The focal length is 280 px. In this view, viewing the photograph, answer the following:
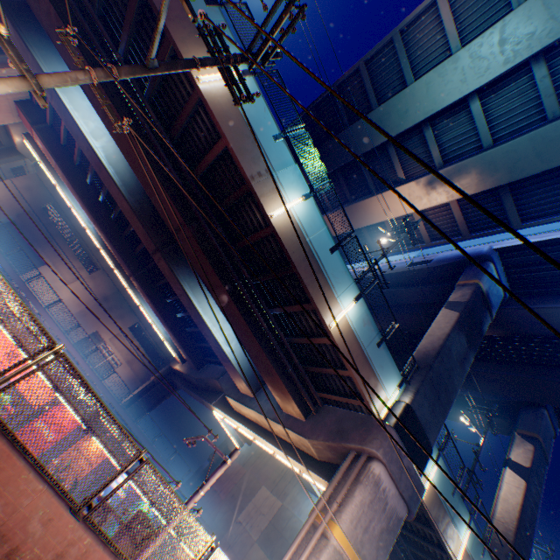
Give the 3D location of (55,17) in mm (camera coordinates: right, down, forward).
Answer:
(-8498, -9922, 10602)

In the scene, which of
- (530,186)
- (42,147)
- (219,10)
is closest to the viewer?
(219,10)

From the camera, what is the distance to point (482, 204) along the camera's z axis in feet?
62.0

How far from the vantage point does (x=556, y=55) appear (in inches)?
535

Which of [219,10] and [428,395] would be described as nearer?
[219,10]

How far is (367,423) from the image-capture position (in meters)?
12.4

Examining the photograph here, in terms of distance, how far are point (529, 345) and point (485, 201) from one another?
12924 mm

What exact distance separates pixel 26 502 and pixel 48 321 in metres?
23.4

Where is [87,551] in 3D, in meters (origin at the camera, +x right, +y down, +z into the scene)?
(-3.19, 4.51, 4.65)

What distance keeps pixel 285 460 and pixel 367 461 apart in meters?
6.03

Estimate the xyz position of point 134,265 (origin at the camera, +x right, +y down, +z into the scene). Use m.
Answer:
(-13.43, -1.33, 25.81)

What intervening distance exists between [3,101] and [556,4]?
114ft

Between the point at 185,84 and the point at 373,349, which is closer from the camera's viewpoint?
the point at 185,84

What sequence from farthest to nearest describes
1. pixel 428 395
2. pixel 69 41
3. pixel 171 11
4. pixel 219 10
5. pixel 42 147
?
pixel 42 147 → pixel 428 395 → pixel 219 10 → pixel 171 11 → pixel 69 41

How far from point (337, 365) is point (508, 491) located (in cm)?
1843

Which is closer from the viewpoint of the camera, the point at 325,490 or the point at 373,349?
the point at 325,490

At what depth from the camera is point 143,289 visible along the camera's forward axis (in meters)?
26.0

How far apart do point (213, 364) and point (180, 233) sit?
59.2 ft

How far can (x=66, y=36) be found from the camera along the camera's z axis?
4.88 meters

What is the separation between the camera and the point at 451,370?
50.5 ft

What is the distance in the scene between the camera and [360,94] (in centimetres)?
2061

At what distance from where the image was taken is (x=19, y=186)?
38.3 metres

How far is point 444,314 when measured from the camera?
688 inches
